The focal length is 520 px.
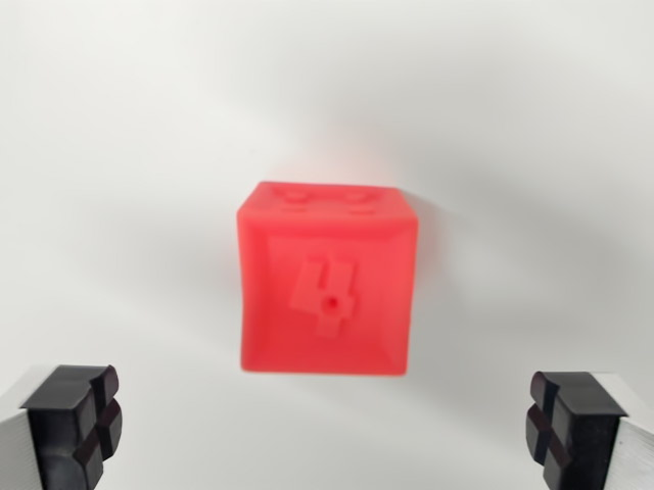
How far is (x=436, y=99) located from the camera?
0.616 feet

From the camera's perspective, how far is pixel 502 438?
0.232 m

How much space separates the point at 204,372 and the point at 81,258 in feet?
0.223

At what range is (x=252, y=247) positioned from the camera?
0.507ft

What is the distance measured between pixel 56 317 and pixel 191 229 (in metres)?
0.070

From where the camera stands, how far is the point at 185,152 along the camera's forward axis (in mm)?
193

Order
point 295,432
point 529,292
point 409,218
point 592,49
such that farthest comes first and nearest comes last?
point 295,432
point 529,292
point 592,49
point 409,218

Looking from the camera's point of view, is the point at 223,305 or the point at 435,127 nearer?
the point at 435,127

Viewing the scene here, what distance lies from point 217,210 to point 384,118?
0.072 metres

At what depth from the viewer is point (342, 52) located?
183 millimetres

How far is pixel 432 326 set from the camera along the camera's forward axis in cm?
21.5

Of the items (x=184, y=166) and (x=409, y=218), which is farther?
(x=184, y=166)

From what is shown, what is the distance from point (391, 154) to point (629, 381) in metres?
0.143

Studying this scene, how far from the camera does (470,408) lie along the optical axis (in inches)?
8.94

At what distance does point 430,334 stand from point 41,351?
0.163m

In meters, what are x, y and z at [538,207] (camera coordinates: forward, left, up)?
(0.200, -0.078, 0.015)

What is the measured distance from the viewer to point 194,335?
21.6 cm

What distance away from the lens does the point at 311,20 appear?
0.589 feet

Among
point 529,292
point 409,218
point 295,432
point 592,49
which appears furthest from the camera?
point 295,432

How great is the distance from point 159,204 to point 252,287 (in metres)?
0.065

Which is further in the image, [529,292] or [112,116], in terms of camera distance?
[529,292]

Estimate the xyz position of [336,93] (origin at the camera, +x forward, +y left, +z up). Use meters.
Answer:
(0.187, 0.000, 0.055)

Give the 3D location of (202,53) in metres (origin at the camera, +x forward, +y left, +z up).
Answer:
(0.183, 0.047, 0.068)
